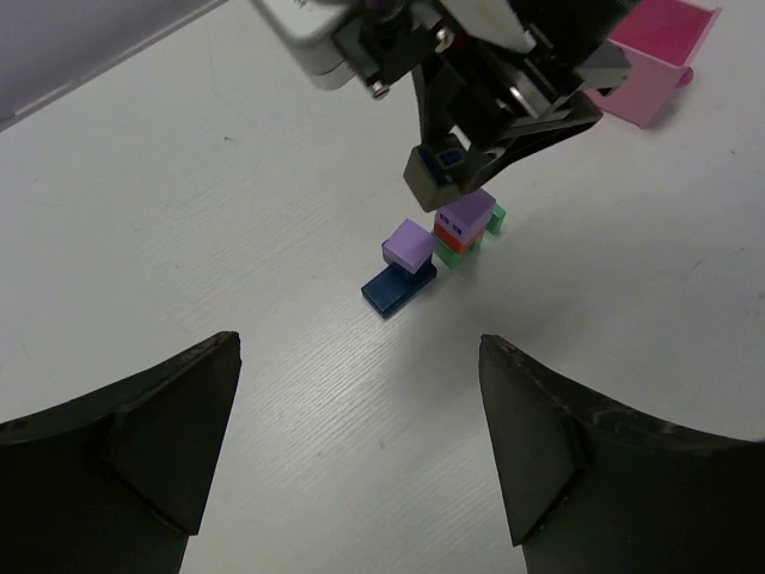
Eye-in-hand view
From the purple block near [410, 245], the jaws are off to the left as seen in the photo.
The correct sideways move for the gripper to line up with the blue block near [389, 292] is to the right.
